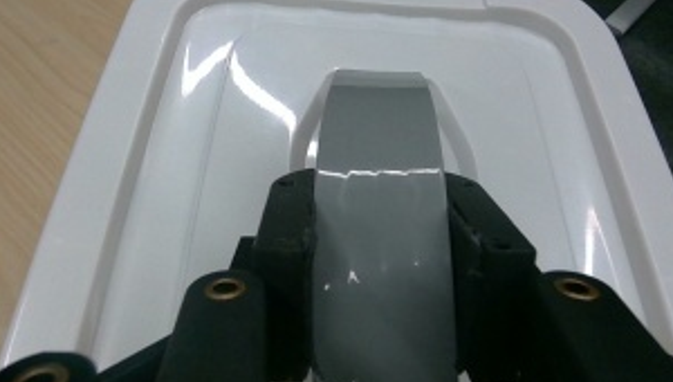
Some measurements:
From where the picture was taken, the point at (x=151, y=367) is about 3 inches away.
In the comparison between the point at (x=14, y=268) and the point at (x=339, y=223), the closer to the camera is the point at (x=339, y=223).
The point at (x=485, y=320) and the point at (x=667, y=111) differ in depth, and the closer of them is the point at (x=485, y=320).
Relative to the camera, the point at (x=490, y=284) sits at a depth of 3 inches.
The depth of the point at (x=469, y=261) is 3 inches.
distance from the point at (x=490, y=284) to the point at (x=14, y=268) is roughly 12 inches
